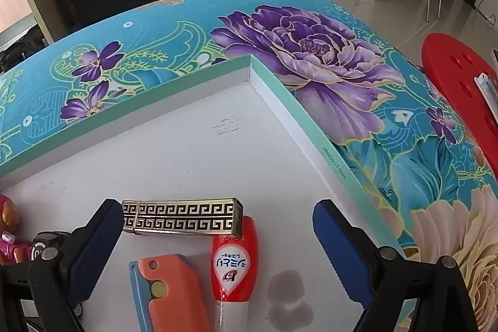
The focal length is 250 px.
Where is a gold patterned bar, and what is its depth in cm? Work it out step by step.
Position in the image: (182, 216)
Edge pixels: (182, 200), (182, 234)
Size in the image = 234 − 200 = 34 px
True size ≈ 1.9 cm
Distance from the camera = focal length × true size ÷ size in the image = 250 × 1.9 ÷ 34 = 14.0 cm
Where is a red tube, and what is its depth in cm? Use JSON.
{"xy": [233, 268], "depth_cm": 12.3}
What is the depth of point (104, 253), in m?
0.084
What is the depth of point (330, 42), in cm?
25.1
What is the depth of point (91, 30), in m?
0.298
